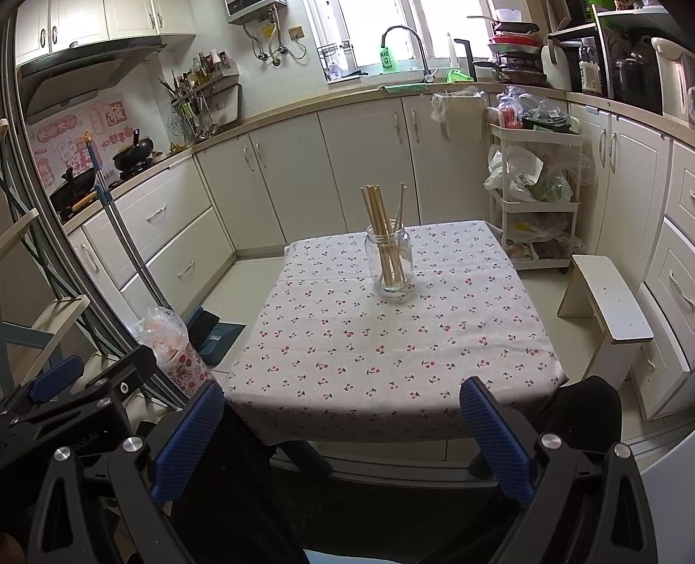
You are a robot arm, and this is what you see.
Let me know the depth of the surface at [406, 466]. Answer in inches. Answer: 24.8
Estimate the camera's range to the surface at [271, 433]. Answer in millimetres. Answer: 419
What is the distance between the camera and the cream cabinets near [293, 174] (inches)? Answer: 53.4
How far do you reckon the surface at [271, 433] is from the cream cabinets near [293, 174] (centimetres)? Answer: 122.7
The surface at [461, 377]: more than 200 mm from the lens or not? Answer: yes
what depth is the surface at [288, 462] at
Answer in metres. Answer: 0.695
